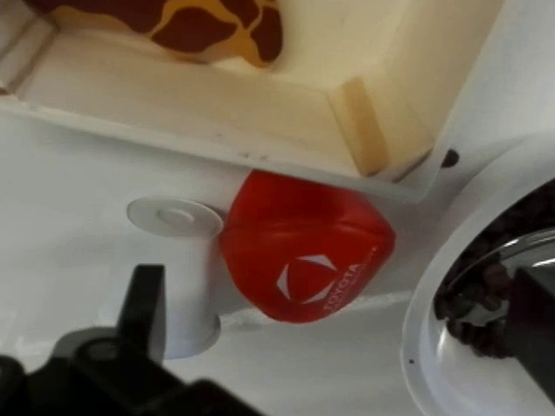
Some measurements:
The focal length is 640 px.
Range to the spot at pixel x=312, y=410? Round it.
0.33 m
Where in the image can you see a ball?
x=303, y=249
Distance of the spot at pixel x=471, y=301 relative to the spot at pixel x=188, y=343? Round it.
0.12 m
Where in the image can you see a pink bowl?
not in this picture
Point to the box.
x=179, y=86
